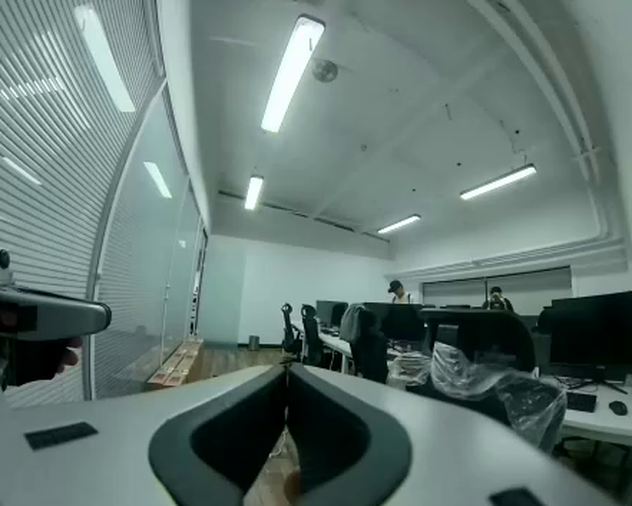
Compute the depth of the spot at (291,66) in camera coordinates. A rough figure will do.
It's about 5 feet away.
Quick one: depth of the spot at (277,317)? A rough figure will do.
About 16 feet.
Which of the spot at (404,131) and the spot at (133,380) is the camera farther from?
Farther: the spot at (404,131)
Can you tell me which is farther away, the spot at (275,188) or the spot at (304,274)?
The spot at (304,274) is further.
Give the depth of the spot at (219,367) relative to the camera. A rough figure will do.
The camera is 10 feet from the spot at (219,367).
